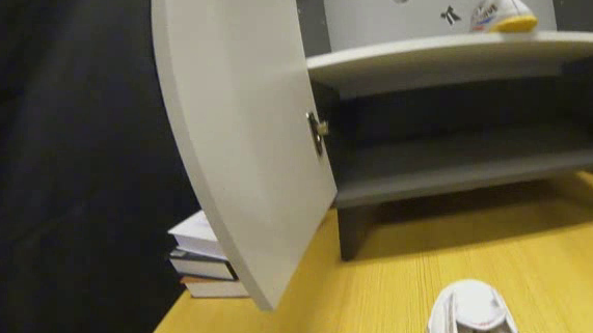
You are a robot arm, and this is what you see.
### Give me the range from the camera to point x=183, y=321. Use centimetres. Tell me briefly.
It's about 47.2 cm away.

### From the camera, how far is the shelf at pixel x=467, y=49? Use centimetres. Tell me briefly.
Close to 34.4 cm.

### Give me the depth of point x=216, y=312. Use centimetres. Tell me briefly.
Somewhere near 46.8 cm.

### closest to cam between point x=486, y=103 and point x=302, y=207? Tell me briefly.
Point x=302, y=207.

